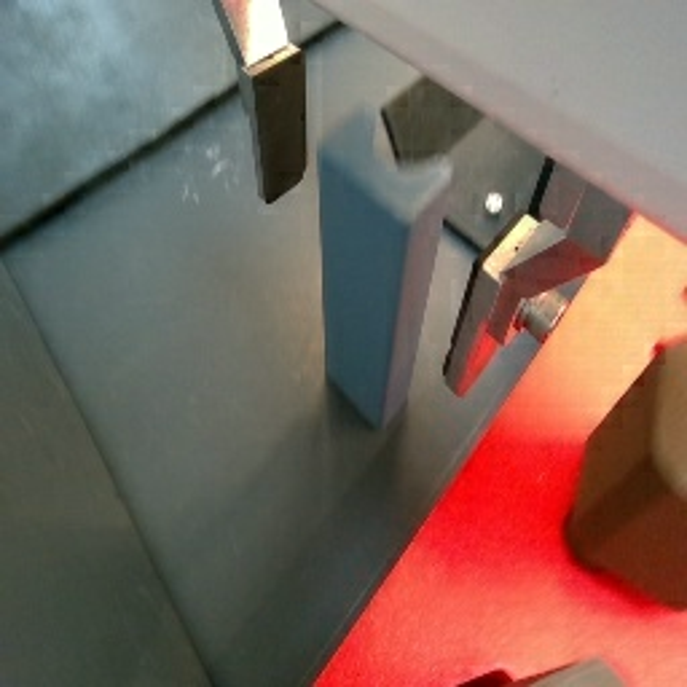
Seen from the camera, which is farther off, pixel column 398, row 503 or pixel column 419, row 664?
Answer: Pixel column 398, row 503.
How much distance separates the camera from pixel column 597, row 535?
Answer: 112 mm.
What's the distance to pixel column 30, row 154 from the camera position?
Answer: 251 mm.
Between pixel column 232, row 567 and pixel column 108, row 650, which is further from where the shot was taken?
Answer: Pixel column 232, row 567.
How far away does pixel column 382, row 484 sit from the point where this was shot?
Answer: 189 mm.
For the log: distance between pixel column 398, row 503 and pixel column 597, row 535?
Answer: 85 mm.
